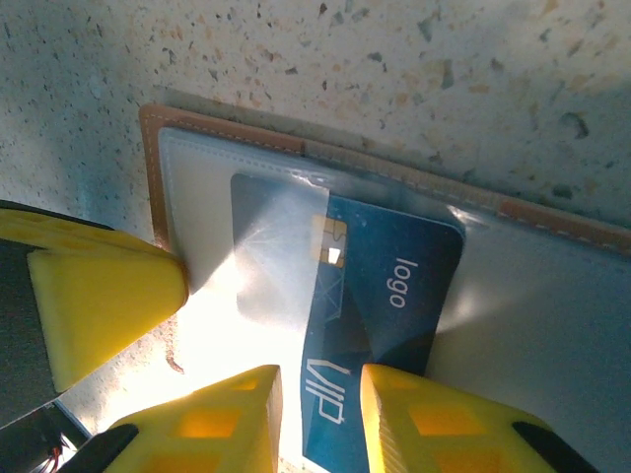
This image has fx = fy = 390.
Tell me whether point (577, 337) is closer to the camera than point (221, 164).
Yep
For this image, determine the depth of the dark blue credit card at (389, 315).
82 millimetres
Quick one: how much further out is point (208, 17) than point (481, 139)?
26 millimetres
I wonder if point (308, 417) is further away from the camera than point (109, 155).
Nope
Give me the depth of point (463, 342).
76 millimetres
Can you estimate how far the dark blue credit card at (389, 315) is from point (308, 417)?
49 millimetres
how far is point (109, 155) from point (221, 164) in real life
75 millimetres
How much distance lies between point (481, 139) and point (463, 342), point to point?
39 millimetres
